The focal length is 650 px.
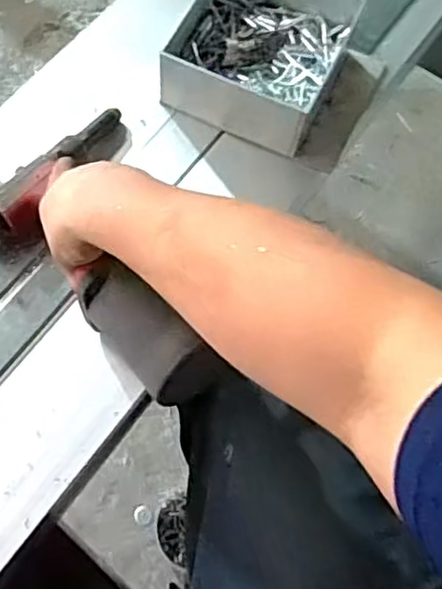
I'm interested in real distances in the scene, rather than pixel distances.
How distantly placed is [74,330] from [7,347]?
0.06 m

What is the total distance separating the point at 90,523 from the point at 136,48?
71.4 centimetres

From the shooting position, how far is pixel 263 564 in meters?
0.53

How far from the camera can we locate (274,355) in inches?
13.52

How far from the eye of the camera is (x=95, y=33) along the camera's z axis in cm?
68.0

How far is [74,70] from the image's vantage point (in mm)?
668

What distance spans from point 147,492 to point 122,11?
735mm

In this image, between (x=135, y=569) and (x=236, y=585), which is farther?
(x=135, y=569)

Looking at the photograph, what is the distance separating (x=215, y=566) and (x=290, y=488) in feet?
0.31

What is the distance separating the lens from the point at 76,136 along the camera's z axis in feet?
2.00

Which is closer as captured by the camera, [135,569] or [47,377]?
[47,377]

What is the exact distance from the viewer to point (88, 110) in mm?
655

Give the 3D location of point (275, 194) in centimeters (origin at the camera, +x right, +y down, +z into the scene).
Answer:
(5.4, -10.3, 66.0)

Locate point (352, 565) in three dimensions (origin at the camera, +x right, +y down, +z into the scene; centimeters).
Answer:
(9.2, 19.5, 51.2)

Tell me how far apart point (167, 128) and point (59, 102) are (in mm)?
120

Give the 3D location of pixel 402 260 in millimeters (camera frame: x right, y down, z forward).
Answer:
(331, -67, 1256)

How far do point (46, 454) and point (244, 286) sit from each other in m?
0.29

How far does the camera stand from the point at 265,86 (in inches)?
24.69

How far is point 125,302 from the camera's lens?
1.608ft

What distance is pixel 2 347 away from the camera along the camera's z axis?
56.5cm
